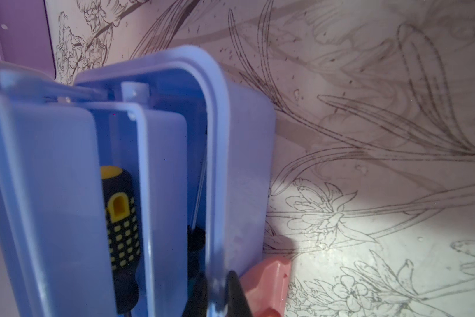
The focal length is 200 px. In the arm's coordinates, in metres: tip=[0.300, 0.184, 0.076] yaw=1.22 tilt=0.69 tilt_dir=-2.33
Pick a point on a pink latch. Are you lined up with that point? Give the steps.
Pink latch: pixel (269, 288)
Where the gripper would land, going straight down: (235, 265)
Offset right in the picture ≈ 0.009 m
Offset up in the picture ≈ -0.028 m
Picture right, in the arm's axes = (cos(yaw), sin(yaw)) = (cos(1.22), sin(1.22)) = (0.344, 0.939)
Picture up, in the arm's axes = (-sin(yaw), cos(yaw)) = (-0.939, 0.344)
Move = offset right × picture right + offset up × picture up = 0.009 × (0.344, 0.939) + (-0.028) × (-0.939, 0.344) = (0.029, -0.001) m
New position = tip + move = (0.300, 0.184) + (0.029, -0.001) = (0.329, 0.183) m
Length of the move = √(0.029² + (-0.001)²) = 0.029 m
Lined up (within 0.02 m)? 0.029 ≥ 0.02, so no
